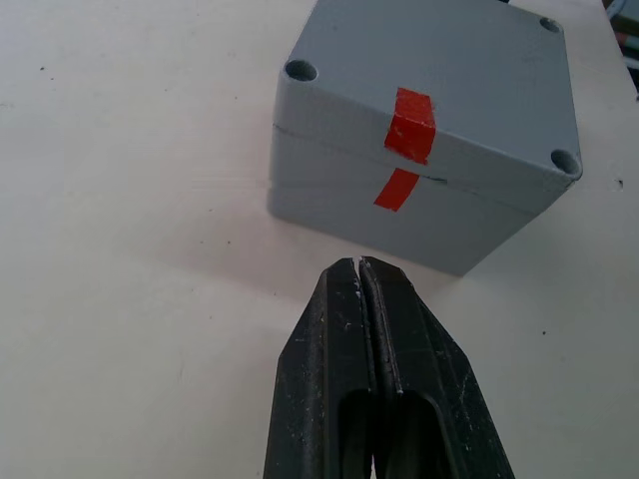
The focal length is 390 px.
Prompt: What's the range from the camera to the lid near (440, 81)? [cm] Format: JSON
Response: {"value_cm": 10.6}

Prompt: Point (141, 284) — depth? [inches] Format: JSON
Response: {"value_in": 4.8}

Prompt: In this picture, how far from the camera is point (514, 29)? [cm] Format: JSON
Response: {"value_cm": 12.4}

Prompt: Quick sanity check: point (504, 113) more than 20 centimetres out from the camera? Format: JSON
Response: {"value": false}

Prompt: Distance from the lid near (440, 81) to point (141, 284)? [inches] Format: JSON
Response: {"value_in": 4.2}

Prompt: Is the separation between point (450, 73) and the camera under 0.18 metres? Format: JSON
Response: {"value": true}

